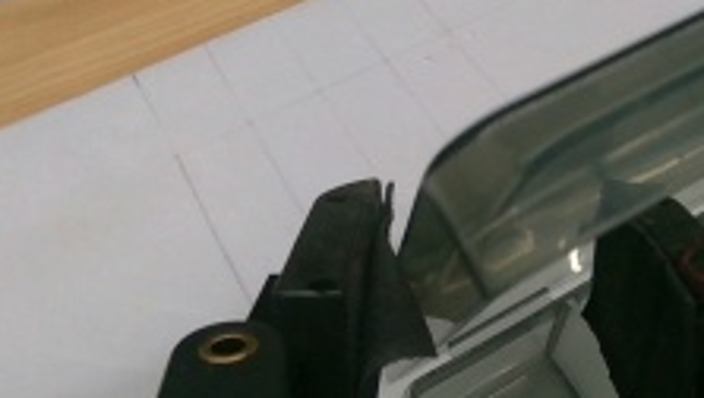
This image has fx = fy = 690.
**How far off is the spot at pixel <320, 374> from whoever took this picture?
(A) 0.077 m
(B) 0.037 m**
A

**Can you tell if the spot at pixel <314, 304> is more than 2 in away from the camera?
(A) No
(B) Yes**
B

